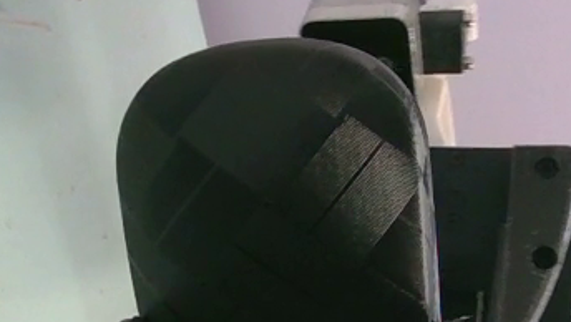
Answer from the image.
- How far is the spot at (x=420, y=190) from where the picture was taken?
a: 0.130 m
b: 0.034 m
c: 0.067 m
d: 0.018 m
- a
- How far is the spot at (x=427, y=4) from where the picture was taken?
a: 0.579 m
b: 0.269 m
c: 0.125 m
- b
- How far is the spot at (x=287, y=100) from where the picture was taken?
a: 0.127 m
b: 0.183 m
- a
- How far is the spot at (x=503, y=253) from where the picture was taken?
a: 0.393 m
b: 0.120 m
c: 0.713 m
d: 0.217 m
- d
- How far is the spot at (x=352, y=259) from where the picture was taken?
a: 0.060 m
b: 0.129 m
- b
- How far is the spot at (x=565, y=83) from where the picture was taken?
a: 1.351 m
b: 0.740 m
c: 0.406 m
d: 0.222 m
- b
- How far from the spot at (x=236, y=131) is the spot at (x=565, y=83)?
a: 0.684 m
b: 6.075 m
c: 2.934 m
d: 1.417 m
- a
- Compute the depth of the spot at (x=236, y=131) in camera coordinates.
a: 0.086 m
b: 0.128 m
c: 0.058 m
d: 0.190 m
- b
